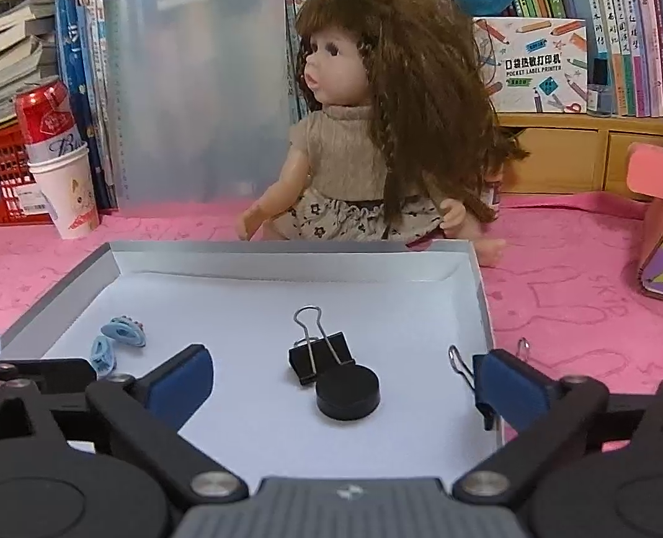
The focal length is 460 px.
Prompt: In three-dimensional space, how far apart are the black disc at pixel (347,399) and the black binder clip at pixel (322,356)?
Response: 0.04 metres

Prompt: Depth reading at the black binder clip at pixel (322,356)?
Response: 0.26 metres

Prompt: The point at (641,117) from the point at (511,249), distance?
Response: 0.24 metres

Prompt: how far away is the black disc at pixel (347,399) from the camera in this shot
Response: 0.23 metres

Prompt: Need depth of the point at (553,482) from the camera.
Response: 0.05 metres

Prompt: When you look at this photo, can you tell me which of the two, the point at (641,117) or the point at (287,429), is positioned farther away from the camera that took it?
Response: the point at (641,117)

